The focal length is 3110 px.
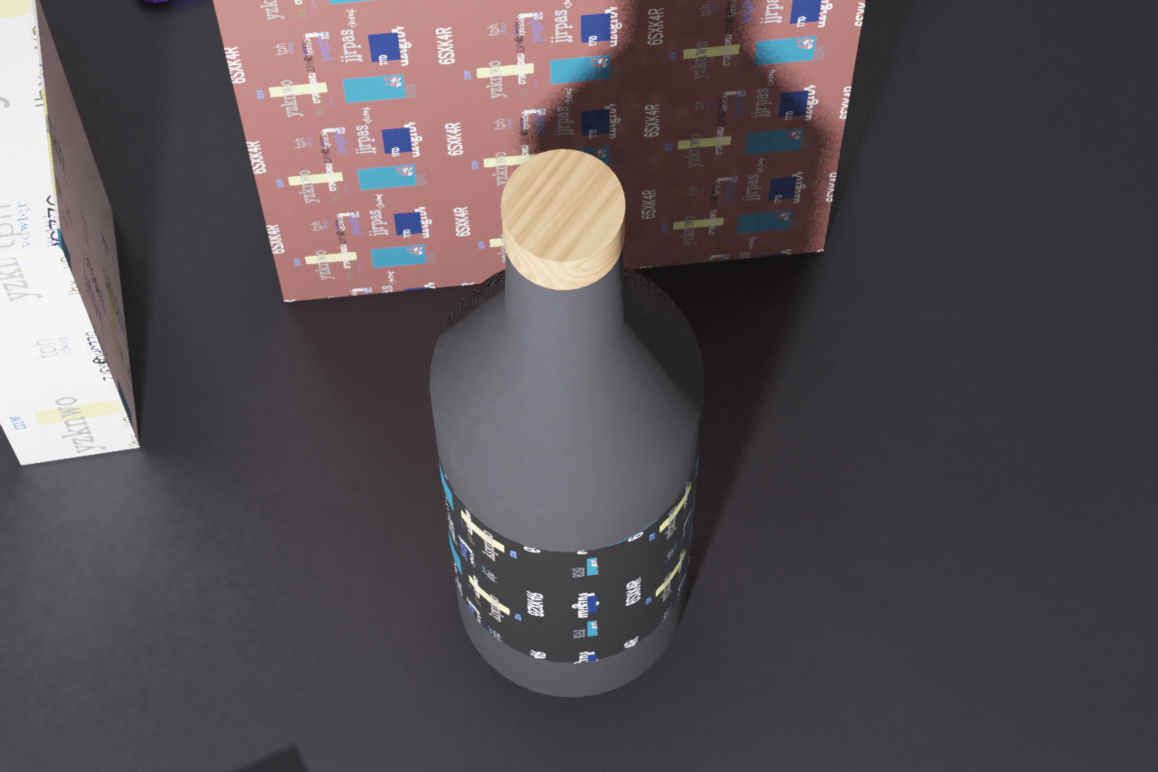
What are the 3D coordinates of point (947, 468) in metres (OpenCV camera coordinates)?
(0.124, 0.028, 1.046)

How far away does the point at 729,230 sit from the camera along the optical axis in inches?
41.32

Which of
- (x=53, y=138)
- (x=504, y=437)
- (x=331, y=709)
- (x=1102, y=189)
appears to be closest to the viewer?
(x=504, y=437)

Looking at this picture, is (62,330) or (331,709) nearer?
(62,330)

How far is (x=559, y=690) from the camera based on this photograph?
1.010m

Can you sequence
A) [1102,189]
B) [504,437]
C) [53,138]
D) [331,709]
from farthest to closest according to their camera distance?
[1102,189], [331,709], [53,138], [504,437]

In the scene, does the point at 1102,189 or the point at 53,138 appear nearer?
the point at 53,138

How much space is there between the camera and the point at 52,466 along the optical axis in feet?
3.436

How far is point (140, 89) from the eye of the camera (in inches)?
43.27

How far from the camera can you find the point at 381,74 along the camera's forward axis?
919 millimetres

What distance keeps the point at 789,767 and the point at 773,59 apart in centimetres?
23.4

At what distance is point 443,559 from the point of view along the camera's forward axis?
3.394 feet

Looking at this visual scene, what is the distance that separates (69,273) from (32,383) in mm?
82

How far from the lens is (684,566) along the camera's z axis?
968 mm

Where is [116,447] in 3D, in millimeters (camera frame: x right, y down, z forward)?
(-156, 21, 1045)

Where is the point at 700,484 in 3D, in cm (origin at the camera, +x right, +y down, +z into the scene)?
(4.1, 3.3, 104.4)

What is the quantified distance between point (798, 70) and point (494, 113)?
94mm

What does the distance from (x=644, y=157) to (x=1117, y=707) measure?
0.778 ft

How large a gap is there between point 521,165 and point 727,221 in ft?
0.970

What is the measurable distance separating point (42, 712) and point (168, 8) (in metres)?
0.262

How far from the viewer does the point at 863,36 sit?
1.106m

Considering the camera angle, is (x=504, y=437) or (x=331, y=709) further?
(x=331, y=709)

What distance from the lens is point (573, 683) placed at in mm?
1002
